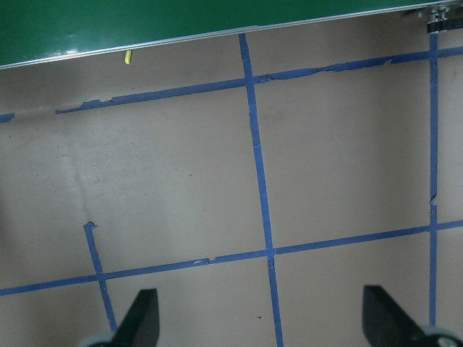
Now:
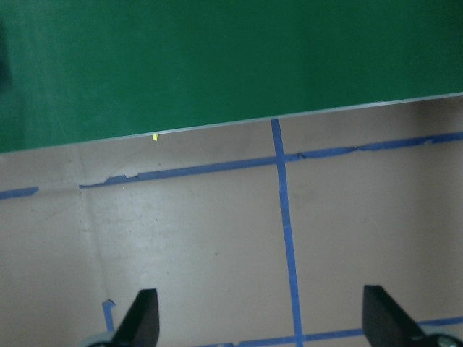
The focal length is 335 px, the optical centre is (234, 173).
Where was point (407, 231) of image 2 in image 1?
[368, 149]
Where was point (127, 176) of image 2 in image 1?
[102, 100]
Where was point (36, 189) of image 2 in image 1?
[12, 115]
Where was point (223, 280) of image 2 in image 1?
[198, 200]
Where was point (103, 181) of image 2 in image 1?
[79, 105]
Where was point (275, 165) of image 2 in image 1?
[244, 87]
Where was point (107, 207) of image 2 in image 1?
[83, 132]
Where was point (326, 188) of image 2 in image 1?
[293, 109]
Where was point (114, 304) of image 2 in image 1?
[95, 226]
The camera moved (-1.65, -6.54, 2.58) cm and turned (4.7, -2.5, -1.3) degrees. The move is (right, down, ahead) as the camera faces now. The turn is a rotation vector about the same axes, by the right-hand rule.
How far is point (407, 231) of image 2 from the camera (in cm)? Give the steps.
Same point in image 1: (368, 149)
Lens distortion: small
With the camera's turn undone = (368, 149) rotated by (-4.7, 2.5, 1.3) degrees = (385, 180)
Shift in y = 180 - 231 = -51 px
Pixels from centre = 180 - 173 = 7 px
Depth = (focal length × move down - pixels from centre × move ahead) / shift = (335 × (-6.54) - 7 × 2.58) / (-51) = (-2190.9 - 18.06) / (-51) = -2208.96 / (-51) = 43.3 cm
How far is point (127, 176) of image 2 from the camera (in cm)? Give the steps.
Same point in image 1: (102, 100)
Lens distortion: small
With the camera's turn undone = (102, 100) rotated by (-4.7, 2.5, 1.3) degrees = (122, 127)
Shift in y = 127 - 176 = -49 px
Pixels from centre = 127 - 173 = -46 px
Depth = (focal length × move down - pixels from centre × move ahead) / shift = (335 × (-6.54) - (-46) × 2.58) / (-49) = (-2190.9 - (-118.68)) / (-49) = -2072.22 / (-49) = 42.3 cm
